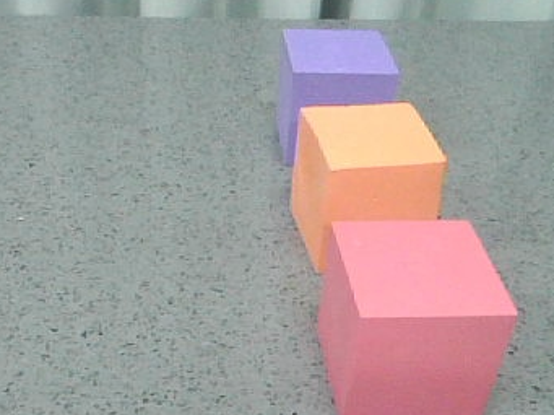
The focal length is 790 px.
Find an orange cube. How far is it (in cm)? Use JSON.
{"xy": [371, 161], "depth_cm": 36.9}
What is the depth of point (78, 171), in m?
0.463
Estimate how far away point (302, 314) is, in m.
0.378
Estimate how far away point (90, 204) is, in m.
0.438
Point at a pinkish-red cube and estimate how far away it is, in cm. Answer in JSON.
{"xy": [418, 313], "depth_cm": 29.0}
